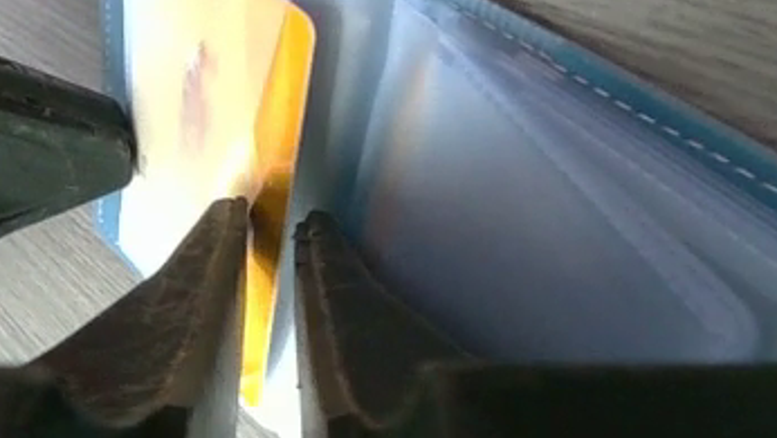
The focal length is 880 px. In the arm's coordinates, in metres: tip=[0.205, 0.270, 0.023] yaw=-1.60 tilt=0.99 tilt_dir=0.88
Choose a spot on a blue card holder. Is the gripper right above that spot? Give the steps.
Blue card holder: at (762, 187)
Spot straight below the gripper: (267, 224)
Error right in the image ≈ 0.073 m
Error up in the image ≈ 0.030 m
Image right, in the arm's axes = (cos(yaw), sin(yaw)) = (cos(-1.60), sin(-1.60)) = (-0.029, -1.000)
Image up, in the arm's axes = (-sin(yaw), cos(yaw)) = (1.000, -0.029)
Move = error right * image right + error up * image up = 0.073 * (-0.029, -1.000) + 0.030 * (1.000, -0.029) = (0.028, -0.074) m
Goal = tip + move = (0.205, 0.270) + (0.028, -0.074) = (0.233, 0.196) m
Distance to move = sqrt(0.028^2 + (-0.074)^2) = 0.079 m
Lined up (within 0.02 m)? 0.079 >= 0.02, so no
